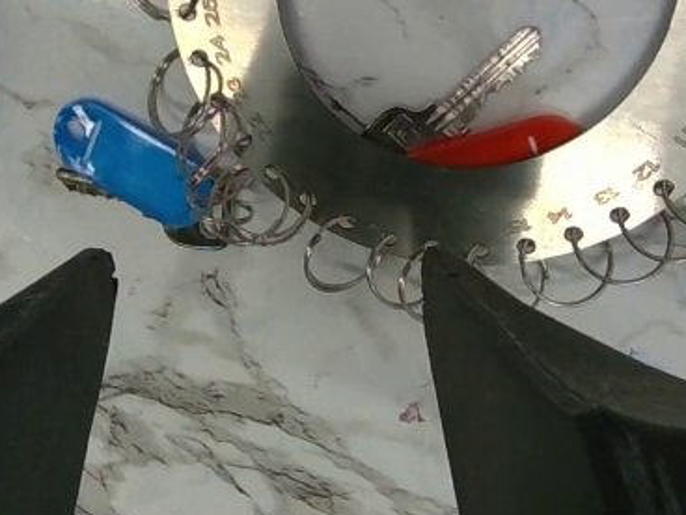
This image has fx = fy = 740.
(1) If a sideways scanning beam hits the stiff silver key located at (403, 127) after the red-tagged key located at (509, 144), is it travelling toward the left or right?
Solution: left
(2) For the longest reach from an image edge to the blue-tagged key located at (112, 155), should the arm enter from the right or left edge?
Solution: right
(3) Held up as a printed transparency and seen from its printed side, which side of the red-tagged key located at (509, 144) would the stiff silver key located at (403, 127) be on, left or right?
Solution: left
